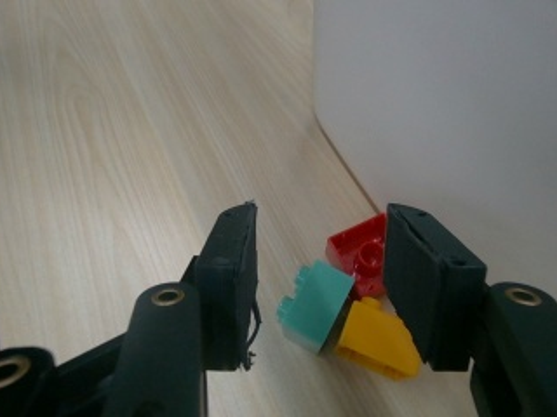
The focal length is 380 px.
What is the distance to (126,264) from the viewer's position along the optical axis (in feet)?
0.655

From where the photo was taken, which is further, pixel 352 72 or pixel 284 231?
pixel 284 231

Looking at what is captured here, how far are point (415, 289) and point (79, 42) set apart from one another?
0.999 feet

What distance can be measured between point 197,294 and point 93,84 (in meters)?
0.246

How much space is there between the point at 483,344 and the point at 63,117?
0.268 metres

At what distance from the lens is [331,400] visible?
0.166 m

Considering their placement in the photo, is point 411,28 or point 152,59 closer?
point 411,28

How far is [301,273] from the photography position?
0.164 meters

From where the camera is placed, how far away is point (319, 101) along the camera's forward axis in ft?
0.687

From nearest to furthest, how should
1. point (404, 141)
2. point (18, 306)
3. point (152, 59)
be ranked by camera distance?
1. point (404, 141)
2. point (18, 306)
3. point (152, 59)

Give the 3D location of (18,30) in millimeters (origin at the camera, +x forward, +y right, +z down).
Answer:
(291, -198, -136)

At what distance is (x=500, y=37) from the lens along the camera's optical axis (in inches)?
3.39

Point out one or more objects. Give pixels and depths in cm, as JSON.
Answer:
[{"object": "yellow brick", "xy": [376, 341], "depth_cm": 14.7}, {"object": "teal brick", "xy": [315, 306], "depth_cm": 15.5}, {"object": "red brick", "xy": [361, 252], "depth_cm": 17.7}]

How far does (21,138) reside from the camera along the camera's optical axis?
24.2 centimetres

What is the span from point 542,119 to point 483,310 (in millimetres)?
49

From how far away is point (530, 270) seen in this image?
0.346ft

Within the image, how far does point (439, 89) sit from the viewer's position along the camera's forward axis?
11.4 cm

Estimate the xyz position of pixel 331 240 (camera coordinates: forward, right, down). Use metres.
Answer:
(0.178, 0.025, 0.015)
